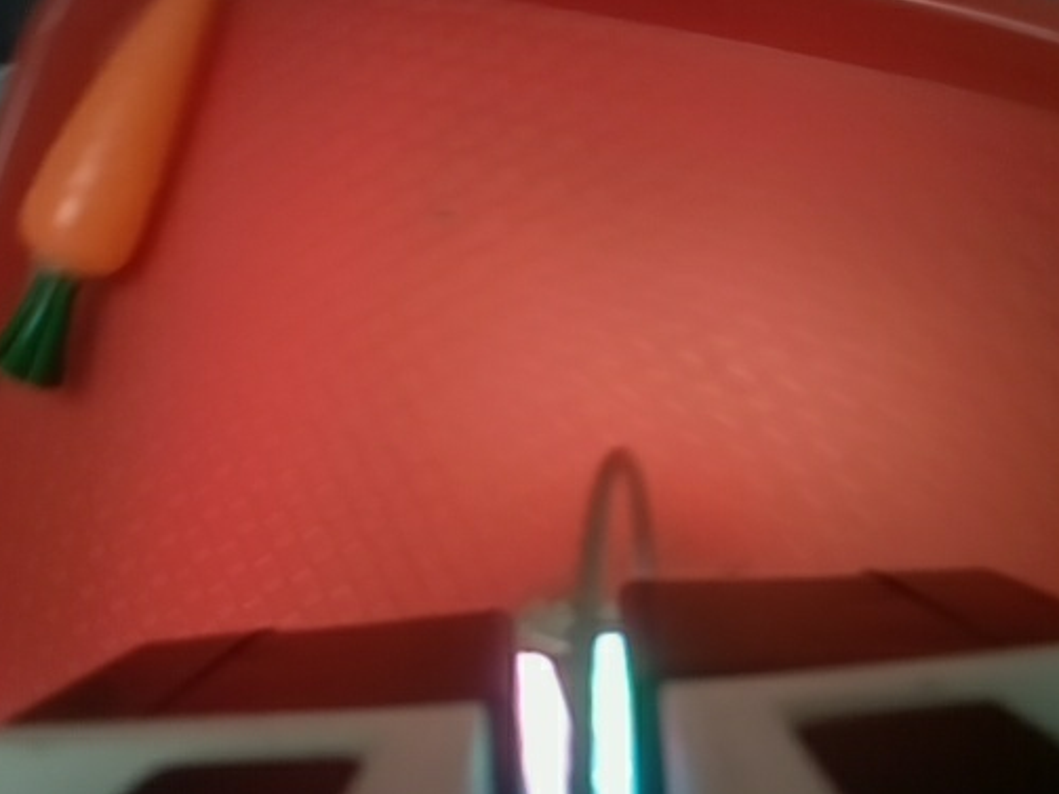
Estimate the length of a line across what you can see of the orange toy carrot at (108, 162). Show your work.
Physical size: about 2.8 cm
Edges: (58, 137), (160, 188)
Apparent size = sqrt((160 - 58)^2 + (188 - 137)^2) = 114 px
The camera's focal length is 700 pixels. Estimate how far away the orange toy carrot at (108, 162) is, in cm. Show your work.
Distance = focal length * physical size / apparent size = 700 * 2.8 / 114 = 17.2 cm
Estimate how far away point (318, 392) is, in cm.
17.3
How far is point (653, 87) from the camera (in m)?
0.162
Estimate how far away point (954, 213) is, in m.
0.149
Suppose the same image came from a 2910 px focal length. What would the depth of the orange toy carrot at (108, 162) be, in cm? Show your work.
Distance = focal length * physical size / apparent size = 2910 * 2.8 / 114 = 71.5 cm
